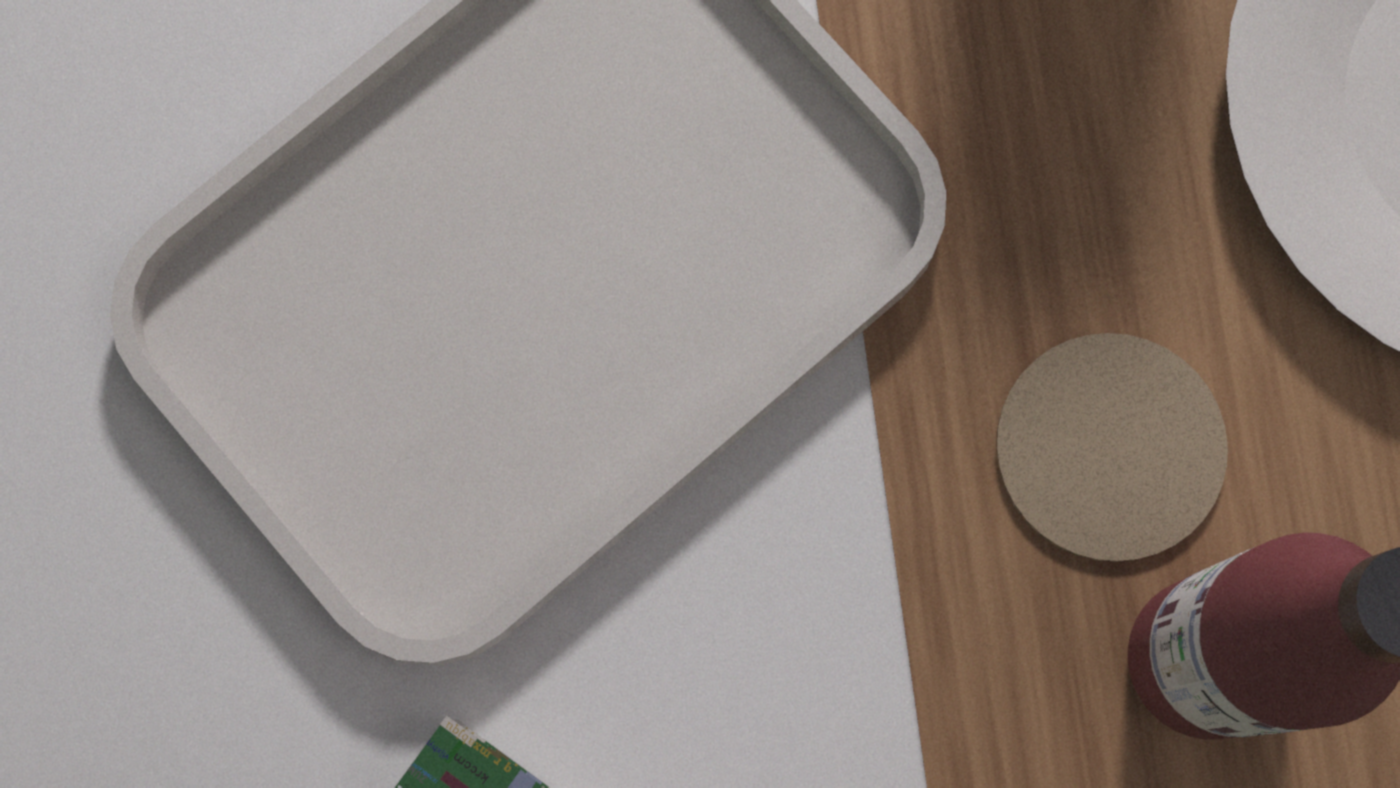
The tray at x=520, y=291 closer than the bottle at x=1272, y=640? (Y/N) N
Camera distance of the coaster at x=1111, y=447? 80.7 centimetres
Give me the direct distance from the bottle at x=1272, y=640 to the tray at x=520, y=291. 32.1 centimetres
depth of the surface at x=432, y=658 77.6 centimetres
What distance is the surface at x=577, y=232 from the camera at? 82.2 centimetres
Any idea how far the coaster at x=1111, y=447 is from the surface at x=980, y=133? 13.2 centimetres
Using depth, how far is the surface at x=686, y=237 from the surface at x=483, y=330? 8.5 centimetres
